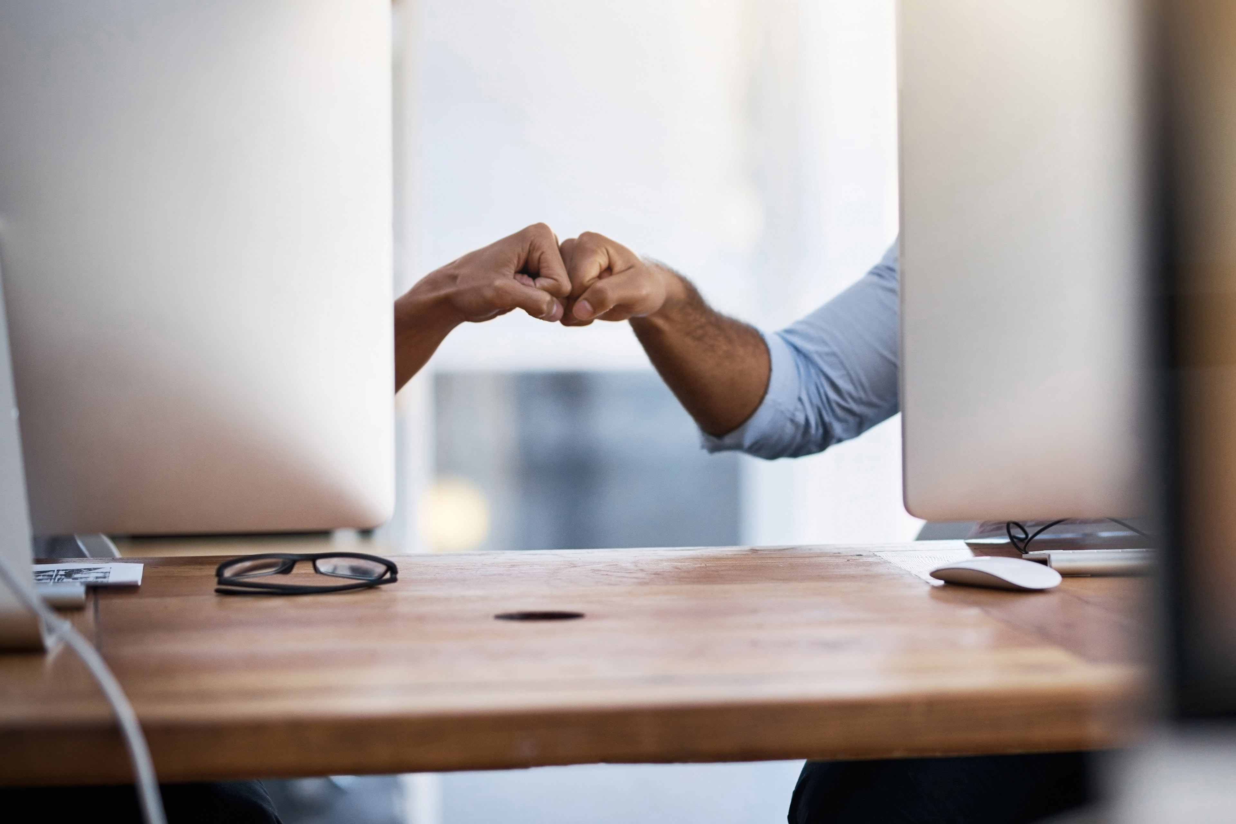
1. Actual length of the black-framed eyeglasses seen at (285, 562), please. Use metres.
Best guess, 0.147 m.
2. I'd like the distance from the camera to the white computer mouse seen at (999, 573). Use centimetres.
The camera is 82.5 cm from the white computer mouse seen at (999, 573).
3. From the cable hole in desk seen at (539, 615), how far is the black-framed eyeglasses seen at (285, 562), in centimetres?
Looks like 26.8 cm.
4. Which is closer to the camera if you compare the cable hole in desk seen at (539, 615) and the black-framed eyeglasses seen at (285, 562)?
It looks like the cable hole in desk is nearer.
